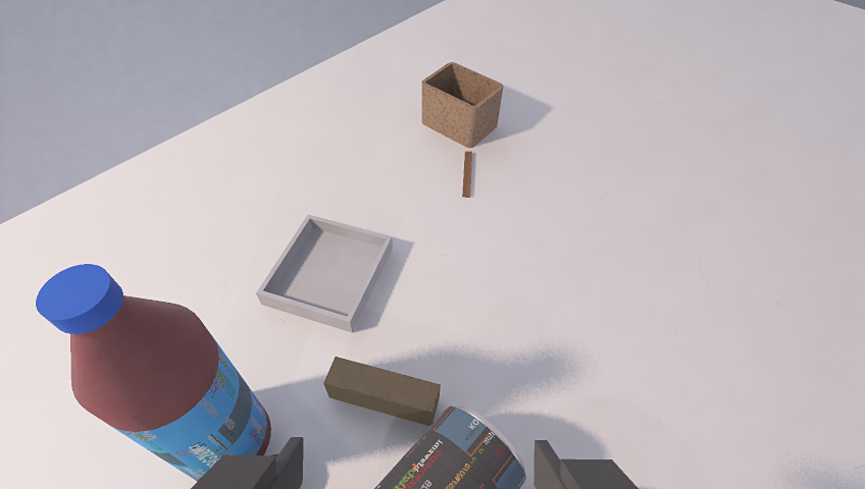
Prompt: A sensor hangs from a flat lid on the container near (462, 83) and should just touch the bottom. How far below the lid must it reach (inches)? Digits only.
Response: 2.2

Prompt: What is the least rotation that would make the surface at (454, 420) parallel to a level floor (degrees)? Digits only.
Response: 38

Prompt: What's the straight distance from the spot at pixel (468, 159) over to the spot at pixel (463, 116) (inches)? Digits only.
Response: 2.1

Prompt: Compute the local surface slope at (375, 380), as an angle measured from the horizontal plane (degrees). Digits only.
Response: 0

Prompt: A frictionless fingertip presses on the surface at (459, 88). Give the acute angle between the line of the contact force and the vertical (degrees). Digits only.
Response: 90

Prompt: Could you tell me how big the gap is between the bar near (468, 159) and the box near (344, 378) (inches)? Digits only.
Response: 9.5

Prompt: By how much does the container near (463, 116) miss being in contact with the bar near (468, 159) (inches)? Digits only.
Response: 0.5

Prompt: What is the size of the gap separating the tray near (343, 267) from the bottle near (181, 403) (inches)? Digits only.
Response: 3.3

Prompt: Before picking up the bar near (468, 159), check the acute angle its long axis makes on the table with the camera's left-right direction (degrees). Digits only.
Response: 85

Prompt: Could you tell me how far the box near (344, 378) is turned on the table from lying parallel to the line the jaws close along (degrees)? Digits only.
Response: 15

